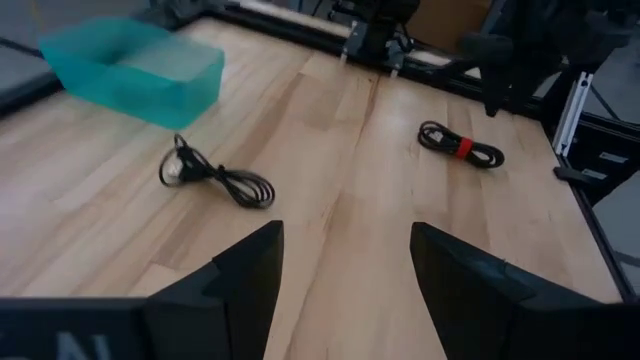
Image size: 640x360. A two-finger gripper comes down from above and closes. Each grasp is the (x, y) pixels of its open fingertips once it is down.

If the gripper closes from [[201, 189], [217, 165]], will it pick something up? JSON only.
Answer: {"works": true}

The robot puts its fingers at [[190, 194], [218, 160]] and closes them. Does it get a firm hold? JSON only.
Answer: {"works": true}

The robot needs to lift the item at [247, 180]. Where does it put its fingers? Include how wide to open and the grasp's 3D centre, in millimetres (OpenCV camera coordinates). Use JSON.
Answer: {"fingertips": [[199, 197], [229, 163]], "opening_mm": 61, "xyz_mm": [-118, -4, 357]}

